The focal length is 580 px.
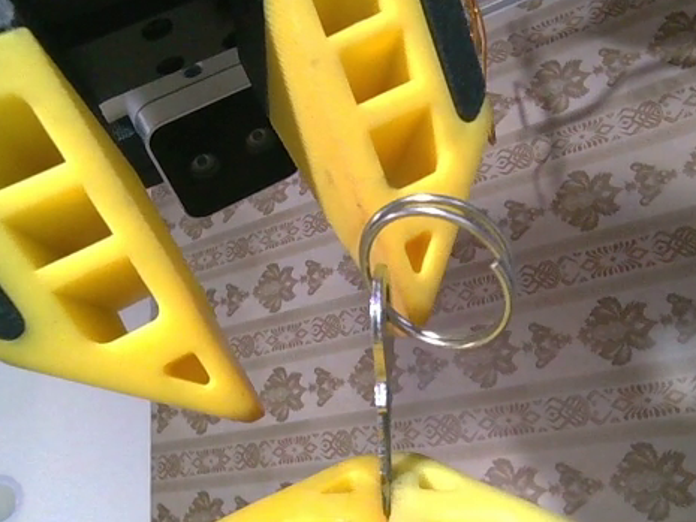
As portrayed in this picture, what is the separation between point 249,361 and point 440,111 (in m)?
0.72

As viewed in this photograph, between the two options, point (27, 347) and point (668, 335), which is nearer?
point (27, 347)

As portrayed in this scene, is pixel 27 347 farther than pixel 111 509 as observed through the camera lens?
No

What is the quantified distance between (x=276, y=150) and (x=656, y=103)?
21.64 inches

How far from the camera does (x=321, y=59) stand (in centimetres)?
9.2

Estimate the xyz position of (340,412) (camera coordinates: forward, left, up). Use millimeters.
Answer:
(694, 8, -180)

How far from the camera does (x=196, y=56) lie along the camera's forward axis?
0.14 metres

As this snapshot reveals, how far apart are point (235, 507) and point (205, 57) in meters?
0.70

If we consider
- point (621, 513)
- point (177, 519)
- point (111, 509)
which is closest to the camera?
point (621, 513)

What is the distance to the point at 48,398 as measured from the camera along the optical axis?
5.546 ft

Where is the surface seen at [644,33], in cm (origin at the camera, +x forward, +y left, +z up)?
(61.2, -32.0, 24.5)

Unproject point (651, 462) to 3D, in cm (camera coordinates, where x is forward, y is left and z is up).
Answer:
(51.7, -28.0, -18.6)

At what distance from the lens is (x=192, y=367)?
0.10 meters

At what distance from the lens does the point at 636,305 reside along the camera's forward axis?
555mm

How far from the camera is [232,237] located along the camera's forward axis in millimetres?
848

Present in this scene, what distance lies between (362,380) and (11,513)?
141.7 cm

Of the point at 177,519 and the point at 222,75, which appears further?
the point at 177,519

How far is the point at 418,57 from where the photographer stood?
9.4 centimetres

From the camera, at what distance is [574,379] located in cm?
57.0

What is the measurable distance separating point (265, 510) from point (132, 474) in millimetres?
1783

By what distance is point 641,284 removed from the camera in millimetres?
557

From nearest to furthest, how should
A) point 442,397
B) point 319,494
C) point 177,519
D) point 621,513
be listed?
point 319,494
point 621,513
point 442,397
point 177,519

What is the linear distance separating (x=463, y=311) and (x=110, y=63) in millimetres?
558
